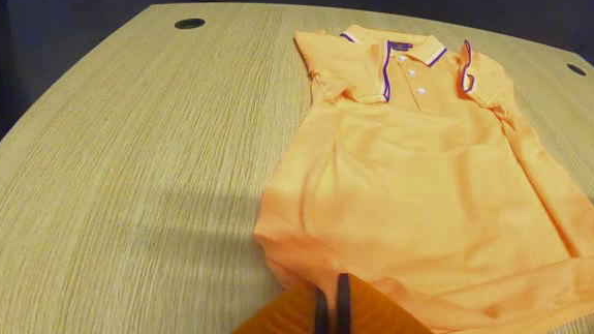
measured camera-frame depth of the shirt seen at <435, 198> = 255mm
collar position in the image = <401, 41>
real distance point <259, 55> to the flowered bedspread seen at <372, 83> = not found
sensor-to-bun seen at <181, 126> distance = bun not visible
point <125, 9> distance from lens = 549mm
